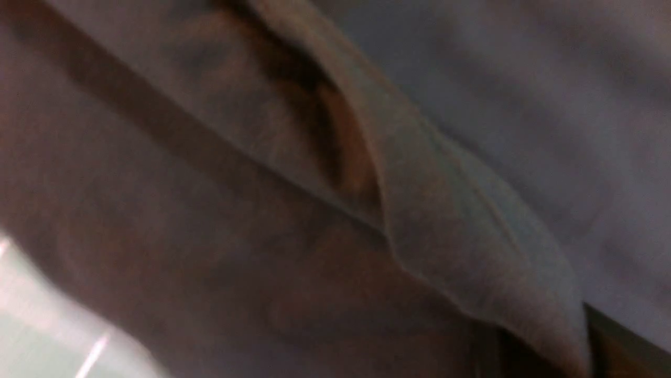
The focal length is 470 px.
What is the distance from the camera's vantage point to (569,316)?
95 millimetres

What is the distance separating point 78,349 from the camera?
0.175 metres

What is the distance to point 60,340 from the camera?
174 millimetres

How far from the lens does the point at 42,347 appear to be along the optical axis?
173 millimetres

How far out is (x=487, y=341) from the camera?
90 millimetres
